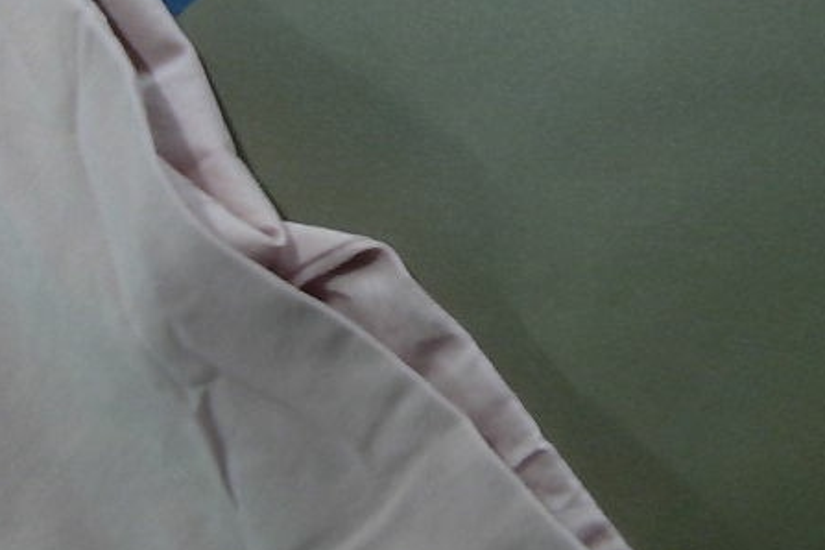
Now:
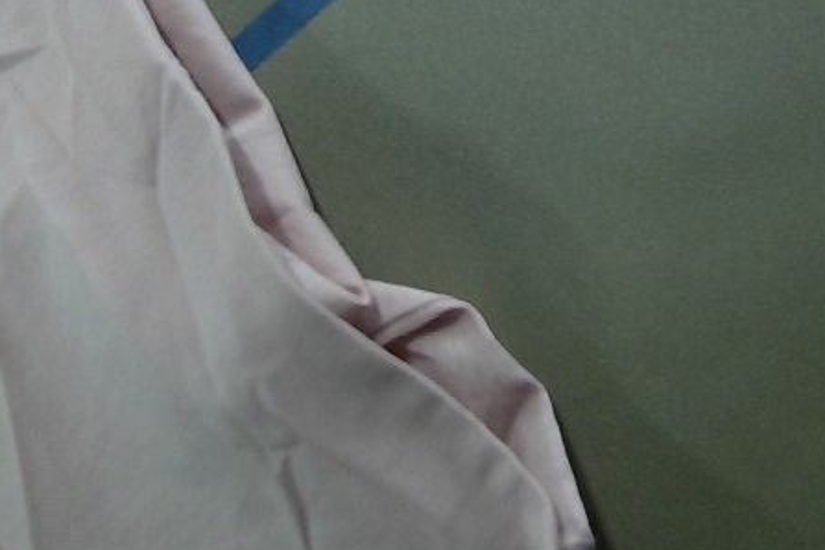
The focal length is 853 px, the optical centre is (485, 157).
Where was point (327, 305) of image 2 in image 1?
[239, 248]
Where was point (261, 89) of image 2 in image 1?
[184, 33]
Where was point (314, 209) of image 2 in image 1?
[236, 152]
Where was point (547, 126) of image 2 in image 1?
[463, 67]
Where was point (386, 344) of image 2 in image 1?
[303, 285]
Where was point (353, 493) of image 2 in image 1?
[274, 427]
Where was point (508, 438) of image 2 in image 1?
[425, 371]
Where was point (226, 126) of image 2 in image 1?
[146, 71]
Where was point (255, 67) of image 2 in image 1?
[180, 10]
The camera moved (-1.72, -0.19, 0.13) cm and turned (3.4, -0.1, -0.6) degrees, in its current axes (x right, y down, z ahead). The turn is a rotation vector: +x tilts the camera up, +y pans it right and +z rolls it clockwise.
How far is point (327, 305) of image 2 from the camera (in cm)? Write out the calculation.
Match in image 1: (239, 248)
Lens distortion: small
Without the rotation = (239, 248) rotated by (-3.4, 0.1, 0.6) degrees = (237, 297)
Shift in x = 237 - 327 = -90 px
Pixels from centre = 237 - 485 = -248 px
Depth = (focal length * move right - pixels from centre * move ahead) / shift = (853 * (-1.72) - (-248) * 0.13) / (-90) = (-1467.16 - (-32.24)) / (-90) = -1434.92 / (-90) = 15.9 cm
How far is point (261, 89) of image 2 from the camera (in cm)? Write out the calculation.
Match in image 1: (184, 33)
Lens distortion: small
Without the rotation = (184, 33) rotated by (-3.4, 0.1, 0.6) degrees = (189, 81)
Shift in x = 189 - 261 = -72 px
Pixels from centre = 189 - 485 = -296 px
Depth = (focal length * move right - pixels from centre * move ahead) / shift = (853 * (-1.72) - (-296) * 0.13) / (-72) = (-1467.16 - (-38.48)) / (-72) = -1428.68 / (-72) = 19.8 cm
